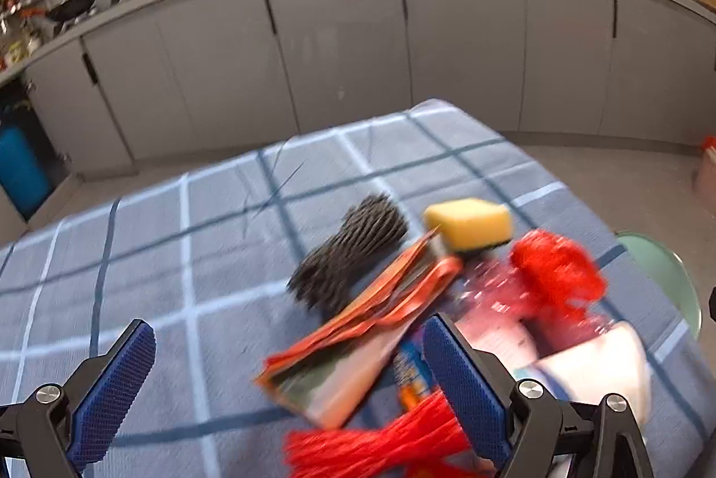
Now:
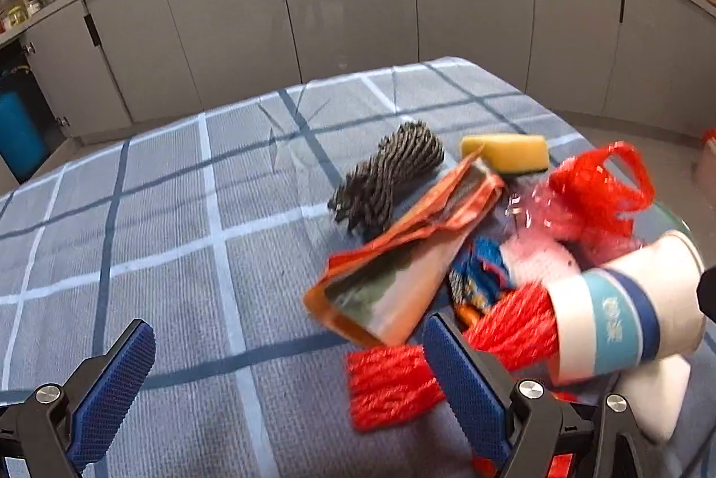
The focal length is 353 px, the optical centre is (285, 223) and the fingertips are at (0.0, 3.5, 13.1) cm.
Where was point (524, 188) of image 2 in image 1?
[484, 262]
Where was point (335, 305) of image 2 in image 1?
[280, 390]
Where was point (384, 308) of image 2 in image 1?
[324, 394]
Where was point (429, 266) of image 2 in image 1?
[370, 355]
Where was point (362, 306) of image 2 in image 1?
[303, 392]
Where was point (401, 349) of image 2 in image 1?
[335, 433]
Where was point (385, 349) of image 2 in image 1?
[321, 433]
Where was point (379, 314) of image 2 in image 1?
[319, 399]
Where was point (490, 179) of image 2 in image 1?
[442, 262]
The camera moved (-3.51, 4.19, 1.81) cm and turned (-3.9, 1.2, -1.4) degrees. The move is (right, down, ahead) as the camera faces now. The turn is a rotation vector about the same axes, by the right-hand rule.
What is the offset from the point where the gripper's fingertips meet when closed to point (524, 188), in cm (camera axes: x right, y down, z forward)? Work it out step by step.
Match in image 1: (484, 262)
Lens distortion: too large to triangulate
Depth ≈ 20.0 cm
Right of the camera ≈ 16.3 cm
Down from the camera ≈ -2.4 cm
From the fingertips = (right, down, depth) - fingertips = (16.3, -2.4, 20.0) - (0.0, 3.5, 13.1) = (16.3, -5.9, 6.9) cm
Between the fingers? no
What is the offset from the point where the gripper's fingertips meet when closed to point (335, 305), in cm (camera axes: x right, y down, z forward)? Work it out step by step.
Match in image 1: (280, 390)
Lens distortion: small
Corrected for the turn = (280, 390) rotated by (3.9, -1.2, 1.4) degrees = (269, 361)
Disparity in x = 269 - 335 = -66 px
Pixels from centre = 269 - 285 = -16 px
Depth = (focal length * move right - pixels from centre * move ahead) / disparity = (353 * (-3.51) - (-16) * 1.81) / (-66) = (-1239.03 - (-28.96)) / (-66) = -1210.07 / (-66) = 18.3 cm
Right of the camera ≈ 2.7 cm
Down from the camera ≈ 4.4 cm
From the fingertips = (right, down, depth) - fingertips = (2.7, 4.4, 18.3) - (0.0, 3.5, 13.1) = (2.7, 0.9, 5.2) cm
Between the fingers? no
